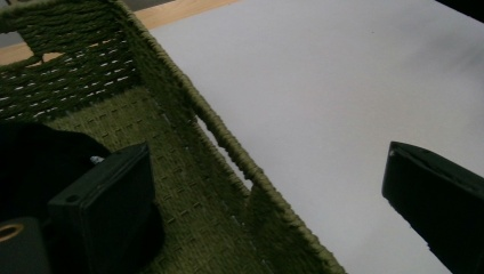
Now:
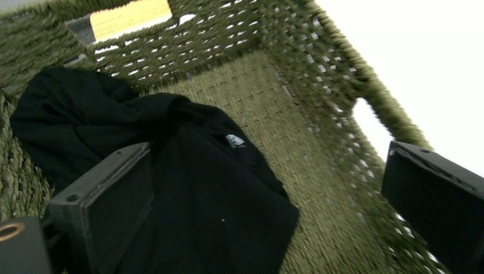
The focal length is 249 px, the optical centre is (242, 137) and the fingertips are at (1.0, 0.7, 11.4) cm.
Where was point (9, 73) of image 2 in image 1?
out of view
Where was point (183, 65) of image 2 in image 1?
[59, 103]
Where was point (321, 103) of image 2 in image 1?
[179, 118]
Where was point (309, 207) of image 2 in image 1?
[184, 217]
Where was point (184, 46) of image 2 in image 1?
[55, 83]
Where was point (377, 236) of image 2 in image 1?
[247, 233]
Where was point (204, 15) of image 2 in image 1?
[71, 53]
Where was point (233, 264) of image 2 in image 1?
out of view
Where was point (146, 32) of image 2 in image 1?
[4, 69]
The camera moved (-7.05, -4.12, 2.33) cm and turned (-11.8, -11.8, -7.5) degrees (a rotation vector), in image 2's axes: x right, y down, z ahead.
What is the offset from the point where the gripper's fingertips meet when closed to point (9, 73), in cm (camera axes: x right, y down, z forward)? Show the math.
Match in image 1: out of view, so can't triangulate
Depth ≈ 20.2 cm
Right of the camera ≈ -19.1 cm
Down from the camera ≈ -5.2 cm
From the fingertips = (right, down, depth) - fingertips = (-19.1, -5.2, 20.2) - (1.0, 0.7, 11.4) = (-20.1, -5.9, 8.8) cm
Would the fingertips close on that exact spot? no
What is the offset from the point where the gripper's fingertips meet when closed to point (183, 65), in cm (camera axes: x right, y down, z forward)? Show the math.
Match in image 1: (59, 103)
Lens distortion: small
Corrected for the turn = (59, 103) rotated by (11.8, 11.8, 7.5) degrees = (129, 36)
Parallax in x = 129 - 183 = -54 px
Pixels from centre = 129 - 242 = -113 px
Depth = (focal length * move right - pixels from centre * move ahead) / parallax = (249 * (-7.05) - (-113) * 2.33) / (-54) = (-1755.45 - (-263.29)) / (-54) = -1492.16 / (-54) = 27.6 cm
Right of the camera = (x - centre x) * depth / focal length = (183 - 242) * 27.6 / 249 = -6.5 cm
Down from the camera = (y - centre y) * depth / focal length = (65 - 137) * 27.6 / 249 = -8.0 cm
From the fingertips = (right, down, depth) - fingertips = (-6.5, -8.0, 27.6) - (1.0, 0.7, 11.4) = (-7.5, -8.7, 16.2) cm
Would the fingertips close on that exact spot? no
